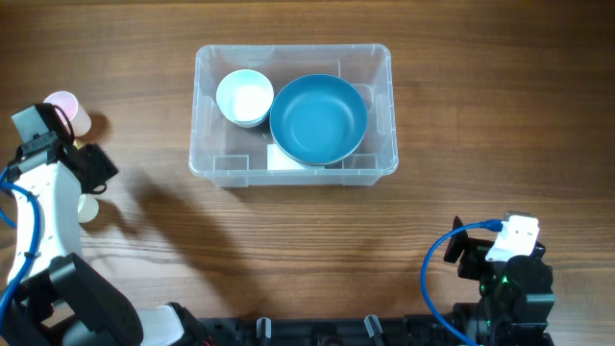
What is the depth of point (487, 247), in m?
0.67
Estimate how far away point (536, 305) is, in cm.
52.7
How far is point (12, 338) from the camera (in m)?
0.41
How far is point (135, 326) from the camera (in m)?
0.47
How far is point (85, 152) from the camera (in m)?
0.75
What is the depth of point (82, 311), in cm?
42.3
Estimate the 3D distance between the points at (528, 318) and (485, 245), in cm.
14.2
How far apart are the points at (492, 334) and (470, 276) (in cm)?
13.3
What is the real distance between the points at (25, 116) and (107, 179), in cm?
17.4
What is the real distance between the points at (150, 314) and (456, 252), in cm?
46.8
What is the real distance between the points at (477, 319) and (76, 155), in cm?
64.8
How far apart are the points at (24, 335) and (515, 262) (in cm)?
55.6
